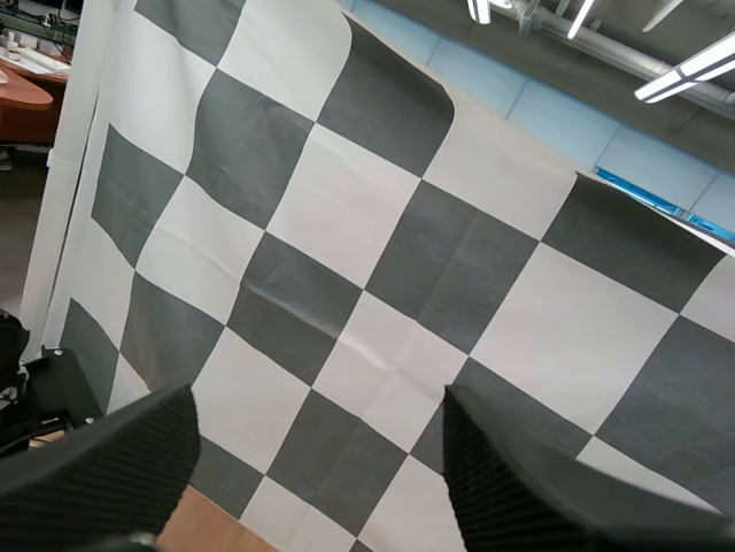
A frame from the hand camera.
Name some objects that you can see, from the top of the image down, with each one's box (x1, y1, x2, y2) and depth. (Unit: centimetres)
1. black and white checkered sheet: [46, 0, 735, 552], 59.5 cm
2. white vertical post: [21, 0, 117, 359], 61.4 cm
3. metal ceiling pipe: [502, 1, 735, 121], 440.4 cm
4. fluorescent ceiling light: [680, 33, 735, 76], 333.9 cm
5. brown wooden desk: [0, 60, 67, 145], 181.9 cm
6. fluorescent ceiling light: [635, 70, 681, 100], 446.7 cm

